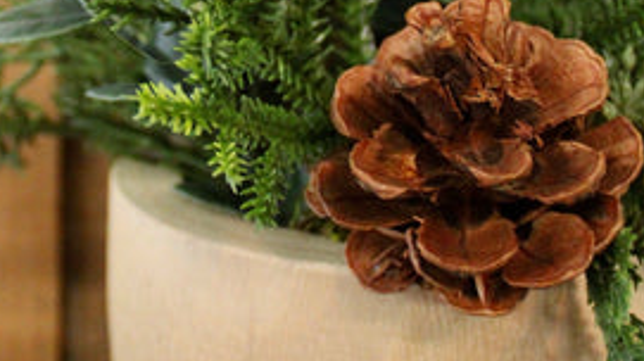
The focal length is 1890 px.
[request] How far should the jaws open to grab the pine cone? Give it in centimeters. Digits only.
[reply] 5.5
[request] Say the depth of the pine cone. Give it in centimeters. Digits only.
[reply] 33.8
